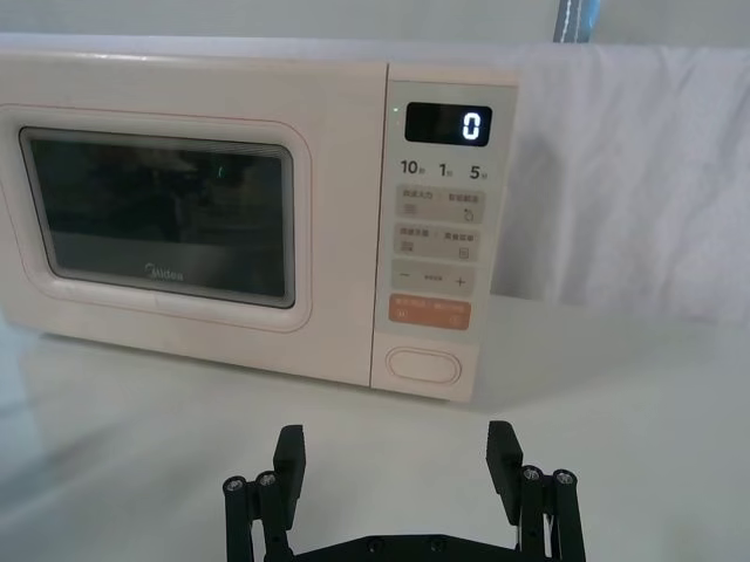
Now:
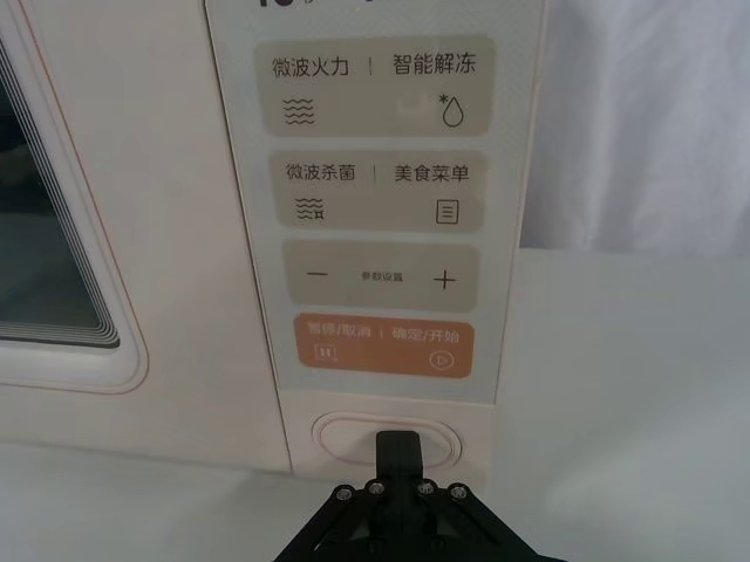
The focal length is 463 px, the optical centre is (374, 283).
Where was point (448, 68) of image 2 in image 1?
[468, 200]
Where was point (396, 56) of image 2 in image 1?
[450, 194]
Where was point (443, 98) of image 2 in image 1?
[465, 210]
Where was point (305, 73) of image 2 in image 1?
[415, 196]
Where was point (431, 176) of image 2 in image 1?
[459, 238]
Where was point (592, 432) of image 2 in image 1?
[533, 390]
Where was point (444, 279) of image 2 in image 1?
[460, 281]
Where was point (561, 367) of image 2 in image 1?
[521, 360]
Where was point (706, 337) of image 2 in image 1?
[612, 354]
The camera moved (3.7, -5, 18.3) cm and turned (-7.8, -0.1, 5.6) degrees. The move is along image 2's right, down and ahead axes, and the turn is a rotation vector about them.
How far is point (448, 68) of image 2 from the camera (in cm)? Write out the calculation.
Match in image 1: (468, 200)
Lens distortion: small
Without the rotation = (468, 200) rotated by (7.8, 0.1, -5.6) degrees = (460, 124)
Disparity in y = 124 − 68 = 56 px
Pixels from centre = 124 − 283 = -159 px
Depth = (focal length × move down − pixels from centre × move ahead) / disparity = (463 × (-5) − (-159) × 18.3) / 56 = (-2315 − (-2909.7)) / 56 = 594.7 / 56 = 10.6 cm
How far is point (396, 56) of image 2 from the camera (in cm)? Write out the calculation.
Match in image 1: (450, 194)
Lens distortion: small
Without the rotation = (450, 194) rotated by (7.8, 0.1, -5.6) degrees = (441, 119)
Disparity in y = 119 − 56 = 63 px
Pixels from centre = 119 − 283 = -164 px
Depth = (focal length × move down − pixels from centre × move ahead) / disparity = (463 × (-5) − (-164) × 18.3) / 63 = (-2315 − (-3001.2)) / 63 = 686.2 / 63 = 10.9 cm
